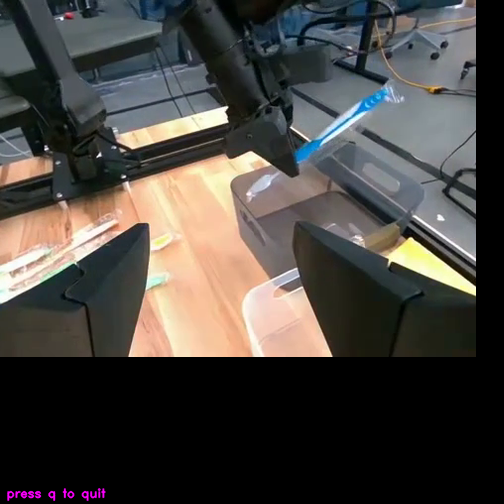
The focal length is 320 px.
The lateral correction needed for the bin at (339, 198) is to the right.
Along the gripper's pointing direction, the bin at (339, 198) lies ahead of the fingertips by three hundred thirty-eight millimetres.
